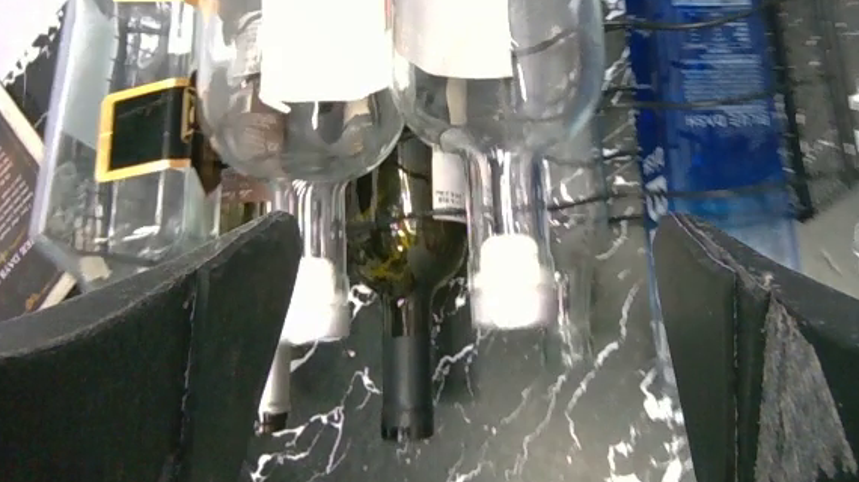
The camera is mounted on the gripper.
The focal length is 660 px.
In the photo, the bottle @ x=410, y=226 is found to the left of the gripper.
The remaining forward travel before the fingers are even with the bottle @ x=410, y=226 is twelve centimetres.
